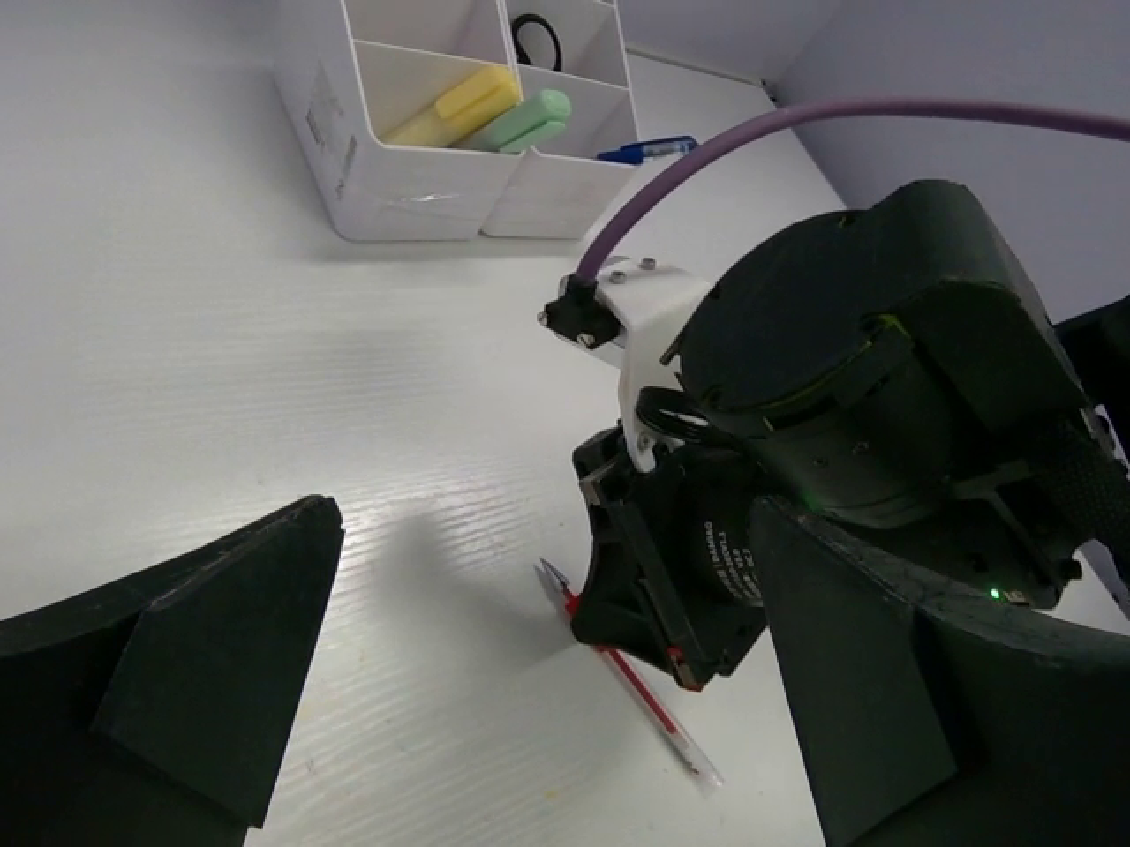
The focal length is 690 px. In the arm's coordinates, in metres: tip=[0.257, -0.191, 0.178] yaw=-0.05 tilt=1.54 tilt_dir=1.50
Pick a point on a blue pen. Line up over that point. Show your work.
Blue pen: at (632, 154)
Going straight down, the gripper lands at: (355, 704)
Error right in the picture ≈ 0.097 m
Error up in the picture ≈ 0.326 m
Picture right, in the arm's axes = (cos(yaw), sin(yaw)) = (cos(-0.05), sin(-0.05)) = (0.999, -0.050)
Picture up, in the arm's axes = (-sin(yaw), cos(yaw)) = (0.050, 0.999)
Move = error right × picture right + error up × picture up = 0.097 × (0.999, -0.050) + 0.326 × (0.050, 0.999) = (0.113, 0.321) m
Goal = tip + move = (0.257, -0.191) + (0.113, 0.321) = (0.370, 0.130) m
Distance to move = √(0.113² + 0.321²) = 0.340 m
Already lined up (within 0.02 m)? 0.340 ≥ 0.02, so no
